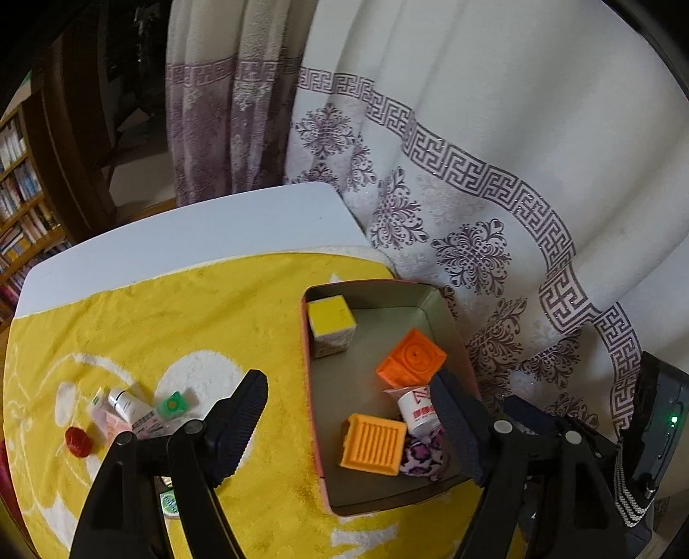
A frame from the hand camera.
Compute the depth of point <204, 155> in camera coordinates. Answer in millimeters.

453

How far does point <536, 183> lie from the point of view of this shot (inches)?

9.1

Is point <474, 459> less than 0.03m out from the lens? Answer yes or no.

No.

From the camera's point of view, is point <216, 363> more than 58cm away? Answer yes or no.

No.

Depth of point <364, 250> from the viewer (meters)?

0.412

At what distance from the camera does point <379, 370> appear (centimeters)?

30.6

